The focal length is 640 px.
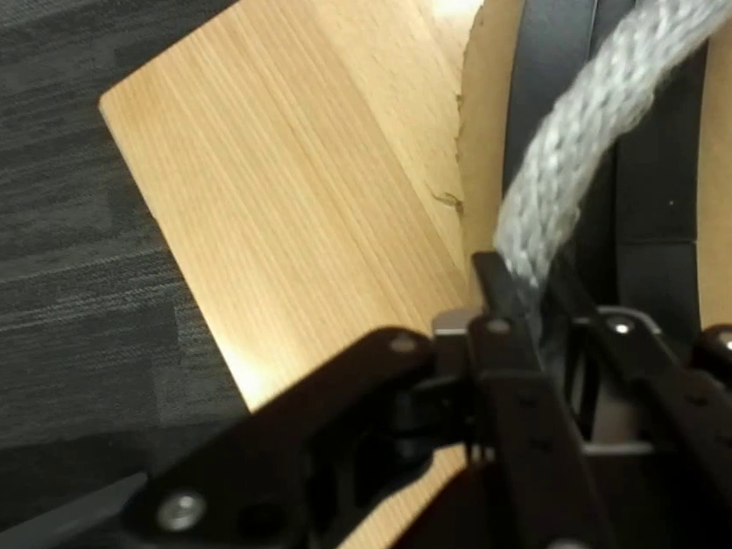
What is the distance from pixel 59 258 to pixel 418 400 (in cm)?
146.9

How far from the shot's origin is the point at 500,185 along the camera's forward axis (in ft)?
0.72

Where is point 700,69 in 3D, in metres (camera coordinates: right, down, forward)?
(0.113, -0.069, 0.207)

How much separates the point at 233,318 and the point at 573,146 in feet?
0.72

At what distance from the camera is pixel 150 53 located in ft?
4.48

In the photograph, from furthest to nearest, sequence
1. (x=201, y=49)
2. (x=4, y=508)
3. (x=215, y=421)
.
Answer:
(x=4, y=508) → (x=215, y=421) → (x=201, y=49)

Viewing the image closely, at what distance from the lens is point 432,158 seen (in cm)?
30.0

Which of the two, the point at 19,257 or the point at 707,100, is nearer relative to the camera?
the point at 707,100

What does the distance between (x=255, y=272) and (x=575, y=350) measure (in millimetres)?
214

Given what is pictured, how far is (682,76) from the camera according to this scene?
0.681ft

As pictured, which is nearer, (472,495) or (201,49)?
(472,495)

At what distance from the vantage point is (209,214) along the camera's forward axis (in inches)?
13.05

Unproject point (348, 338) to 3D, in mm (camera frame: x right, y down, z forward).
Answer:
(-8, 31, 309)

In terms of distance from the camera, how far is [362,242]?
12.15 inches

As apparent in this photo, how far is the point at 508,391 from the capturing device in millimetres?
100

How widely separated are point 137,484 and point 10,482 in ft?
1.12

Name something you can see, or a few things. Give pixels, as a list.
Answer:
- rope (554, 162)

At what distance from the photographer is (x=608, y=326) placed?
0.13m
